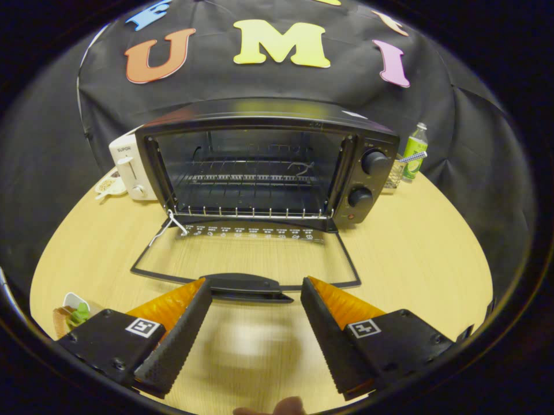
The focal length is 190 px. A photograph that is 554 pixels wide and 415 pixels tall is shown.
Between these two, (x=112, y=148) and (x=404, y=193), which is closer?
(x=112, y=148)

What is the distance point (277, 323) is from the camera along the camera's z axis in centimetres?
17.3

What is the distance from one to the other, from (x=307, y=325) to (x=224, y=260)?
14.6cm

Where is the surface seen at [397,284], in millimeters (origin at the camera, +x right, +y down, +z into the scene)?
(184, 127, 218)

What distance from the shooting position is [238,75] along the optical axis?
1.564ft

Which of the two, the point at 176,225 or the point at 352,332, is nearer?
the point at 352,332

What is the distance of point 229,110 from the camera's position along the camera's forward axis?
201mm

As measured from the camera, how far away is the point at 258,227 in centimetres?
29.9

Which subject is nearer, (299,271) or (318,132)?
(318,132)

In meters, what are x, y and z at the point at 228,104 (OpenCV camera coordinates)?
(-0.073, -0.191, 0.253)

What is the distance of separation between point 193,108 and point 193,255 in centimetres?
26.0

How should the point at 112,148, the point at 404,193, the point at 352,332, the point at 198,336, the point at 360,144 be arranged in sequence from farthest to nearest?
1. the point at 404,193
2. the point at 112,148
3. the point at 360,144
4. the point at 198,336
5. the point at 352,332

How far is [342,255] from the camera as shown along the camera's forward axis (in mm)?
263

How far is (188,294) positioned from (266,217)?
0.562ft

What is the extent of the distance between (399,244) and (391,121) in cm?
63.6

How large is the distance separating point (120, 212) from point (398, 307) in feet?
1.77

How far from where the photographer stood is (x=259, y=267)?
0.24 metres

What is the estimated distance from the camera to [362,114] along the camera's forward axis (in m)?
0.59

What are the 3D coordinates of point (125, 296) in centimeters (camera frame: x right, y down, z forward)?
(-20.0, 13.7, 16.3)

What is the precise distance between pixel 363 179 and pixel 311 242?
0.13 metres

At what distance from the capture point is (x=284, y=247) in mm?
270

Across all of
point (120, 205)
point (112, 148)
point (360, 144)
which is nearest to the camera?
point (360, 144)

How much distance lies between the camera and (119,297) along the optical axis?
0.521ft
